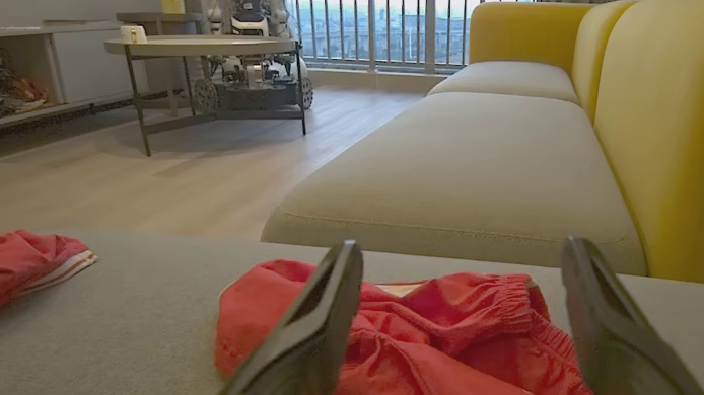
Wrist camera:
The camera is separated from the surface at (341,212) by 74 cm.
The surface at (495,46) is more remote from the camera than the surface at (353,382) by 250 cm.
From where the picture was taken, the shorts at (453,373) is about 26 cm away.
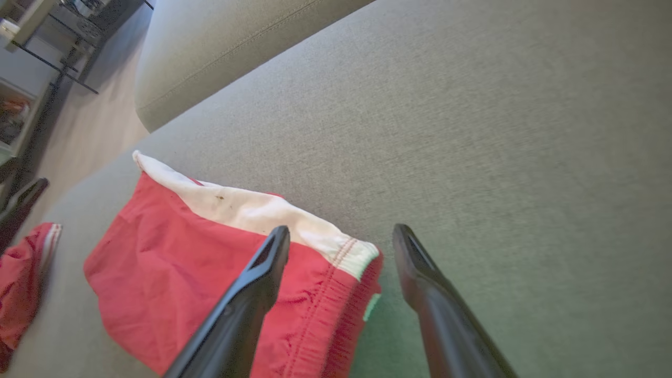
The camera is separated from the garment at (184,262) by 19 cm.
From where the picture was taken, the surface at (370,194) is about 18 cm away.
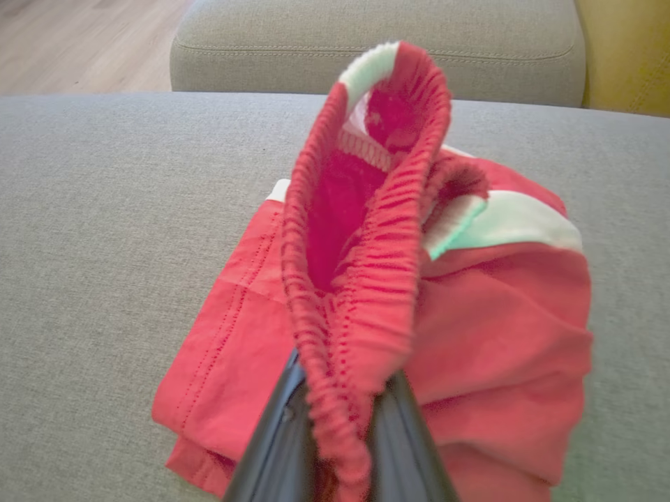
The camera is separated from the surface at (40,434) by 15 cm.
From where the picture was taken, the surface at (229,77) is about 47 cm away.
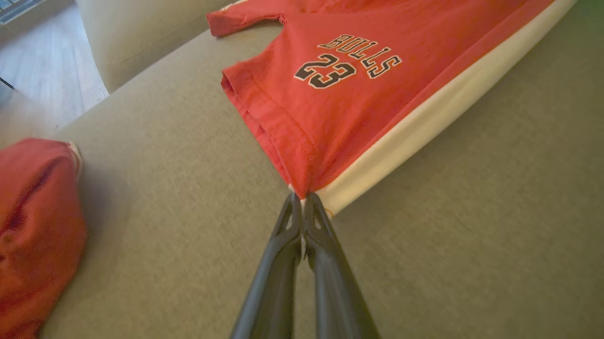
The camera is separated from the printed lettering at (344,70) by 15 cm.
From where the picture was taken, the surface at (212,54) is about 23 cm away.
